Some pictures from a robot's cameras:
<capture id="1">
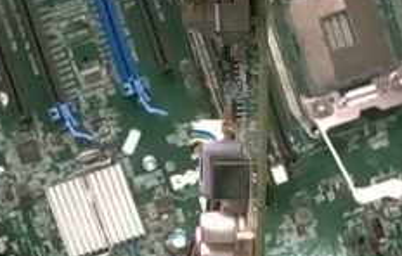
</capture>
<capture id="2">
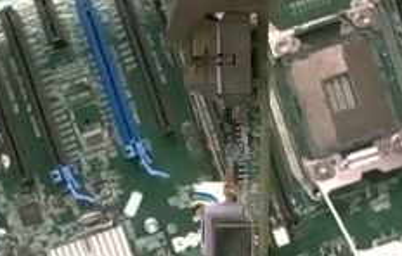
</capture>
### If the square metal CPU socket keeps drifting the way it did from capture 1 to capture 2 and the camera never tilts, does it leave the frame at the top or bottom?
Bottom

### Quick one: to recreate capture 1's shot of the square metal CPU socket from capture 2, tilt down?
Yes

